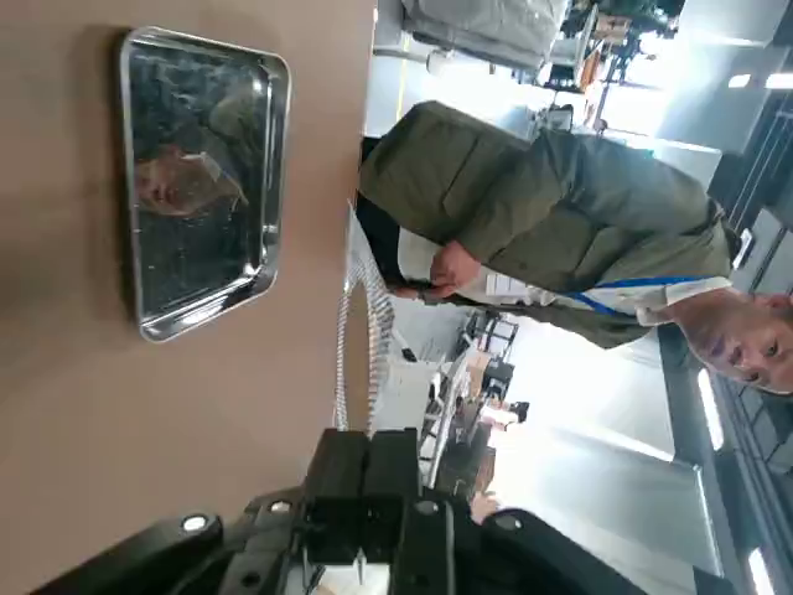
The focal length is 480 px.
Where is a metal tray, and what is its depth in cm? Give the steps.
Position in the image: (205, 102)
Endpoints: (205, 40), (205, 321)
Apparent size = 321 - 40 = 281 px
Real size ≈ 26.5 cm
Depth = focal length * real size / apparent size = 480 * 26.5 / 281 = 45.3 cm
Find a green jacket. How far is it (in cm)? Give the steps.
Position in the image: (563, 211)
Endpoints: (532, 284), (564, 133)
Apparent size = sqrt((564 - 532)^2 + (284 - 133)^2) = 154 px
Real size ≈ 28.5 cm
Depth = focal length * real size / apparent size = 480 * 28.5 / 154 = 88.8 cm
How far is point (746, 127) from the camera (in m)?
5.62
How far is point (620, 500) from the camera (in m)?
4.80
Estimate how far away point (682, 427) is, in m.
5.64
